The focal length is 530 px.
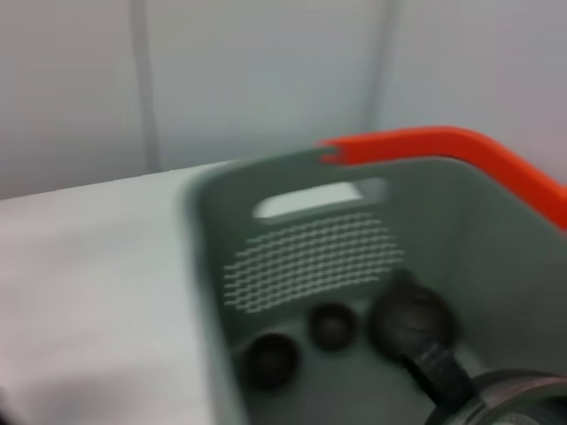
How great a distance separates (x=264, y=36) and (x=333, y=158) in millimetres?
344

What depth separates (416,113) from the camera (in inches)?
27.75

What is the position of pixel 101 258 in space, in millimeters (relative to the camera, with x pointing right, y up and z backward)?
(-202, -46, -581)

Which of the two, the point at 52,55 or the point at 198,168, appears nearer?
the point at 52,55

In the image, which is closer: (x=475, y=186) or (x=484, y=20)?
(x=475, y=186)

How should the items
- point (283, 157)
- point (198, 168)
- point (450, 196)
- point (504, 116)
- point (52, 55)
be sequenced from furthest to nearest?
1. point (198, 168)
2. point (52, 55)
3. point (504, 116)
4. point (450, 196)
5. point (283, 157)

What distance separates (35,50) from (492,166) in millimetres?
519

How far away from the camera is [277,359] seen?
0.482 metres

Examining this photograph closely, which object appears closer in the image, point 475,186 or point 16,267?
point 475,186

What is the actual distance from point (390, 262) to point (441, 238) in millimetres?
58

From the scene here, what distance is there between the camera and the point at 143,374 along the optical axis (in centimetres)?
46.8

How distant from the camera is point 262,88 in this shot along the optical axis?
0.750 meters

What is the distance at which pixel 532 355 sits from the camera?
42.9cm

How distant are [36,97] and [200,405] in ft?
1.439

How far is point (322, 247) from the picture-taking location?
48.4cm

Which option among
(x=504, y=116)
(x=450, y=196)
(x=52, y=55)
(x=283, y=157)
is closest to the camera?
(x=283, y=157)

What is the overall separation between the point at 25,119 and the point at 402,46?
1.599 feet

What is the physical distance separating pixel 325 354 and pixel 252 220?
156 mm

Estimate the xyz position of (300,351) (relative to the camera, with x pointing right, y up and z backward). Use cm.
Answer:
(1.1, -12.7, -49.9)

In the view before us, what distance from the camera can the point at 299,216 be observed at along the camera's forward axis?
1.481 ft

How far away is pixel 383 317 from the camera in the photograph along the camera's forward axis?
48.6 cm

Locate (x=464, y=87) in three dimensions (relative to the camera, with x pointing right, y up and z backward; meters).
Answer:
(0.197, 0.145, -0.608)

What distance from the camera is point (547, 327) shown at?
40.9cm
